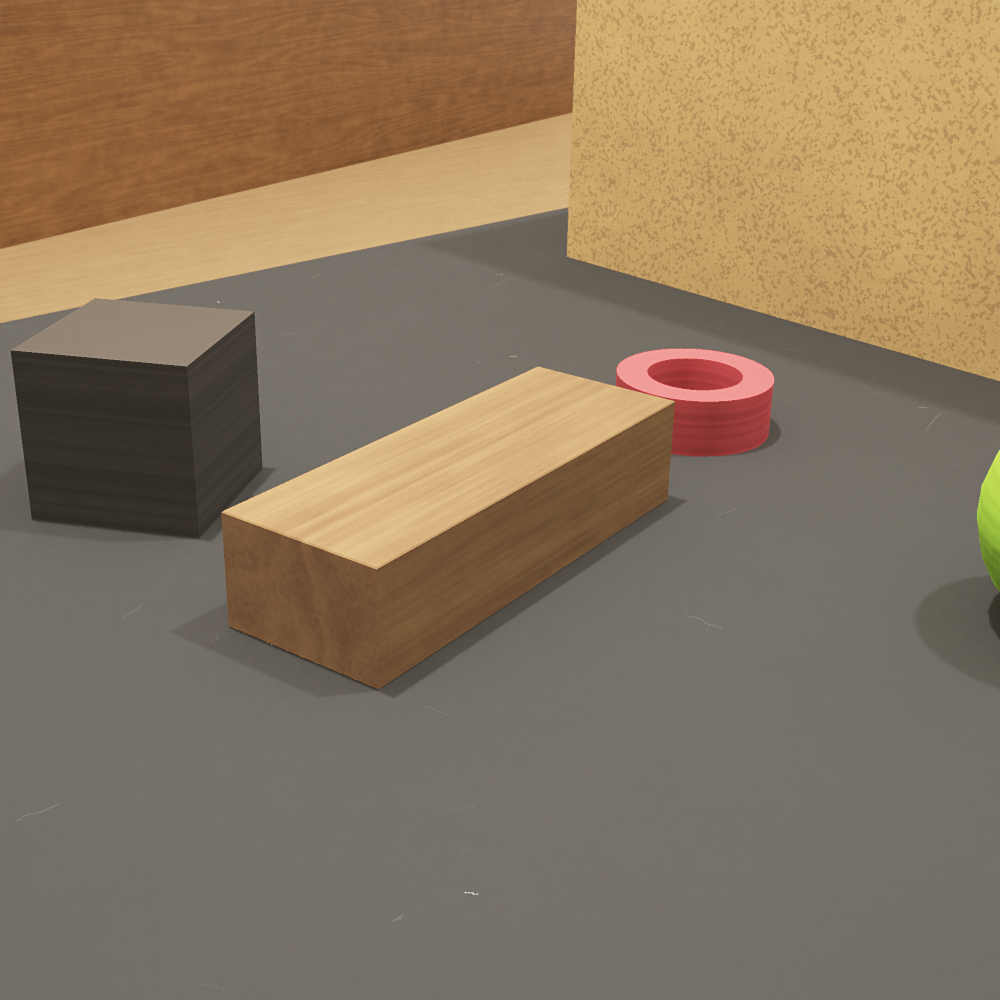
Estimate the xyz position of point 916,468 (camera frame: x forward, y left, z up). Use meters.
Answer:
(0.463, -0.133, 0.010)

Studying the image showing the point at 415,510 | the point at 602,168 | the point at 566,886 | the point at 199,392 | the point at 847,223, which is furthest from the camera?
the point at 602,168

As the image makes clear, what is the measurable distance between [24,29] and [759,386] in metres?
3.713

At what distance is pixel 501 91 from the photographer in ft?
18.128

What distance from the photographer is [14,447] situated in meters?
0.463

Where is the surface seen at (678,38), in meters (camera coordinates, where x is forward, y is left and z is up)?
(0.607, -0.075, 0.194)

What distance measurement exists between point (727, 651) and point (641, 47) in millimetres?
354

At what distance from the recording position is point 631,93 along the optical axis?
634 mm

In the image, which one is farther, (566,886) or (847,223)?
(847,223)

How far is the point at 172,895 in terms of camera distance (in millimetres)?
270

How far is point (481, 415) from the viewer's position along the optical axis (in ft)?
1.342

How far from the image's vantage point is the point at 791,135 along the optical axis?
0.579 m

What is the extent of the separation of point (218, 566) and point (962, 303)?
307 mm

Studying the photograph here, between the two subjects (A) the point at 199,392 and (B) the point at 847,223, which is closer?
(A) the point at 199,392

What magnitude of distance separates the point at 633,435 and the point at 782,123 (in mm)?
231

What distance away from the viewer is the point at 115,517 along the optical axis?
409mm

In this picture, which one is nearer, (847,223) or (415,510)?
(415,510)

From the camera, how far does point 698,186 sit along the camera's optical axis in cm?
62.0

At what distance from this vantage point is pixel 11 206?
384.5 centimetres

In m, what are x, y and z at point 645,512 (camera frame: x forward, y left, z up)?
(0.426, -0.043, -0.004)

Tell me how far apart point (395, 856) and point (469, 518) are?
0.310ft

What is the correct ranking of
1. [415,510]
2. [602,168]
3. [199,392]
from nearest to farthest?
[415,510] → [199,392] → [602,168]

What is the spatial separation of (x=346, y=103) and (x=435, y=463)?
4.662 meters
